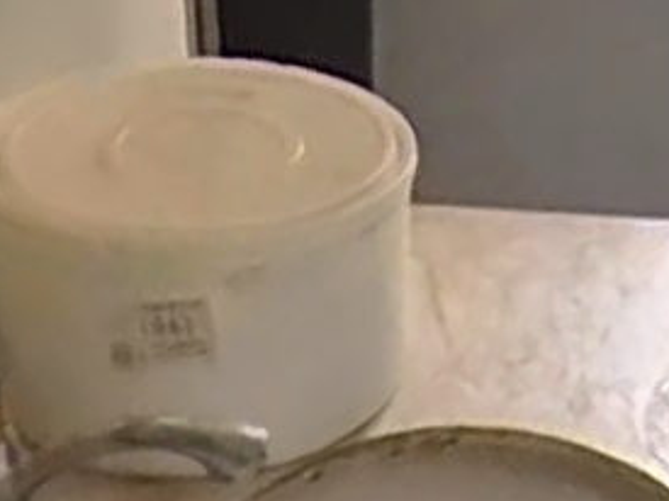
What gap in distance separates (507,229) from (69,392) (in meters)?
0.414

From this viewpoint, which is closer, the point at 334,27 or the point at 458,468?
the point at 458,468

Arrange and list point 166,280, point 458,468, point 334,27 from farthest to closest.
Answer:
point 334,27
point 458,468
point 166,280

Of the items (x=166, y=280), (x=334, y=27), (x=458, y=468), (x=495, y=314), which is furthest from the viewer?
(x=334, y=27)

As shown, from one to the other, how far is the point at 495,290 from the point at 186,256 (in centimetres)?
32.3

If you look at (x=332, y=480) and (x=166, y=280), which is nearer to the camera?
(x=166, y=280)

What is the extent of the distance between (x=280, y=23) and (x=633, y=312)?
160.4 centimetres

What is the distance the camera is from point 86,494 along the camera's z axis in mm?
826

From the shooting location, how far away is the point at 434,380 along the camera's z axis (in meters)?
0.933

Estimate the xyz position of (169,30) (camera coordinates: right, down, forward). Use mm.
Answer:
(-145, -194, 1369)

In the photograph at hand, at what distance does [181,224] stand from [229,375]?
0.090 meters

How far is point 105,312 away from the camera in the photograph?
0.806 meters

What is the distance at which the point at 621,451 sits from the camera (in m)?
0.862

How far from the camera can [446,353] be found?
0.970 m

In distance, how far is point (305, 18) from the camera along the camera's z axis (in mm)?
2542

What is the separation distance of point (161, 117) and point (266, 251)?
0.168 metres

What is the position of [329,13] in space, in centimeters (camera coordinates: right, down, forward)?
(-0.7, -39.3, 254.3)

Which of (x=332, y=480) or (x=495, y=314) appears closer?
(x=332, y=480)

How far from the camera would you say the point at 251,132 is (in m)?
0.903

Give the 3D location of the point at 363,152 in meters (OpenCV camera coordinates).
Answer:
(0.017, -0.056, 0.864)

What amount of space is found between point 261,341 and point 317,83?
0.203 metres

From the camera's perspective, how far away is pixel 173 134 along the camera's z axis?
908 mm

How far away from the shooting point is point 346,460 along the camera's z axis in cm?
89.1
